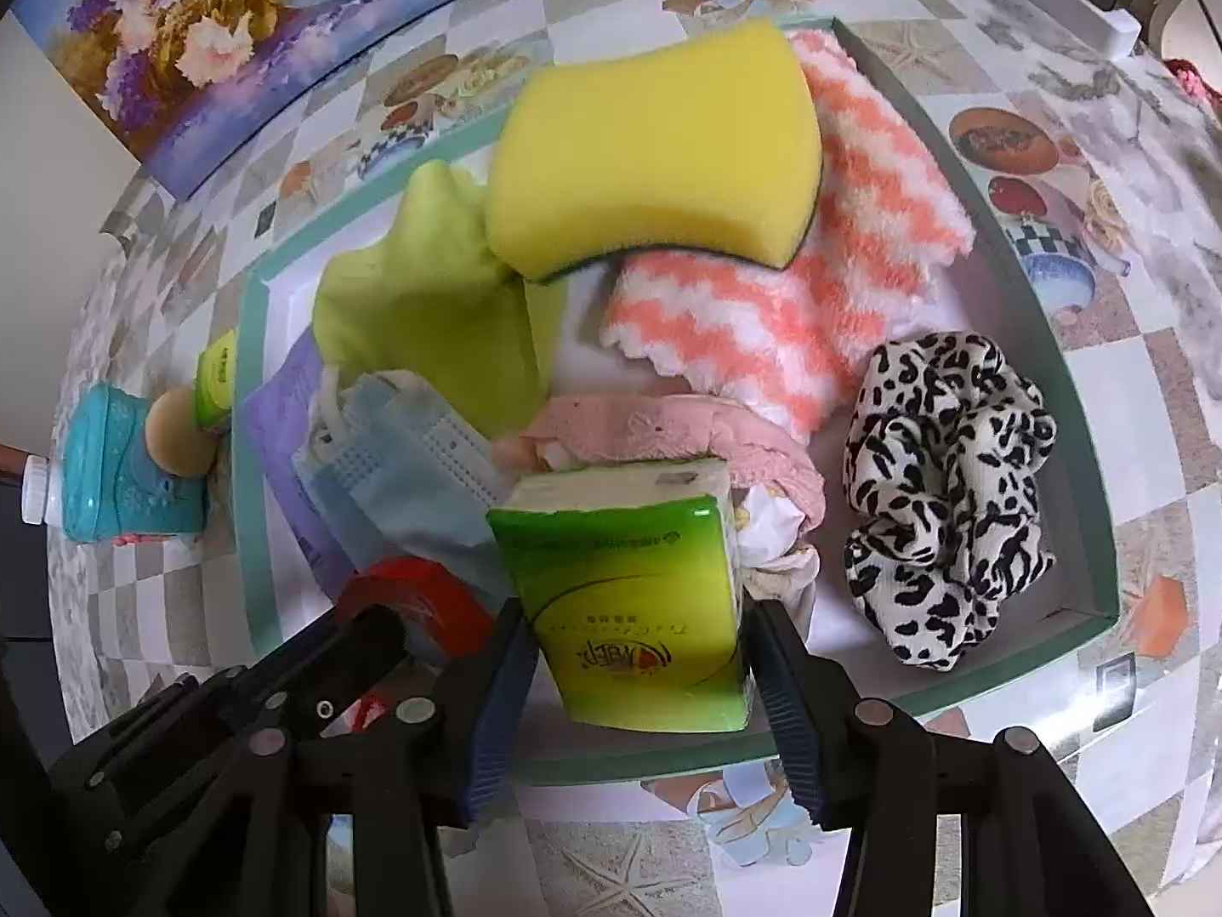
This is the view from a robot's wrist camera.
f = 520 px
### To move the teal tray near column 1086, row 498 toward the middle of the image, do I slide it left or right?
Left

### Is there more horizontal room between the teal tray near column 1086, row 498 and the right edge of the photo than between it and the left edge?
No

